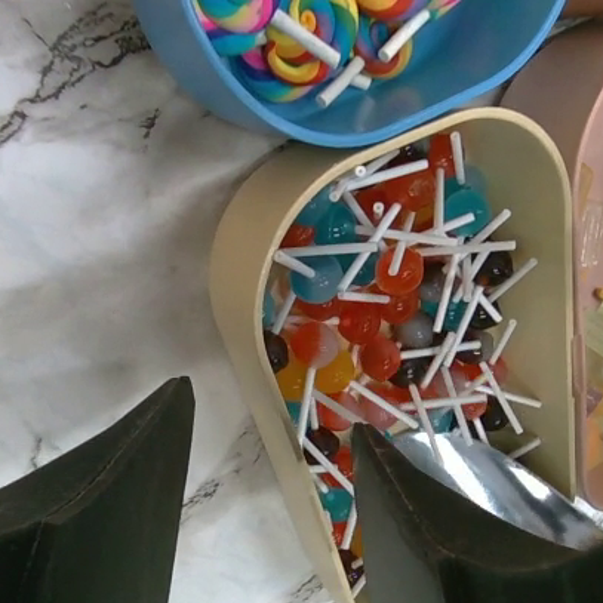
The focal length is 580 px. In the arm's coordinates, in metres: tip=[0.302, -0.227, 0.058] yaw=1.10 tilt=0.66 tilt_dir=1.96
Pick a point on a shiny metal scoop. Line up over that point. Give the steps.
Shiny metal scoop: at (476, 473)
Going straight down, the gripper lands at: (213, 376)
Offset right in the picture ≈ 0.080 m
Offset up in the picture ≈ -0.039 m
Picture right, in the arm's axes = (cos(yaw), sin(yaw)) = (cos(1.10), sin(1.10)) = (0.454, 0.891)
Picture up, in the arm's axes = (-sin(yaw), cos(yaw)) = (-0.891, 0.454)
Move = offset right * picture right + offset up * picture up = 0.080 * (0.454, 0.891) + (-0.039) * (-0.891, 0.454) = (0.071, 0.054) m
Goal = tip + move = (0.302, -0.227) + (0.071, 0.054) = (0.373, -0.173) m
Distance to move = sqrt(0.071^2 + 0.054^2) = 0.089 m
Already lined up (within 0.02 m)? 0.089 >= 0.02, so no
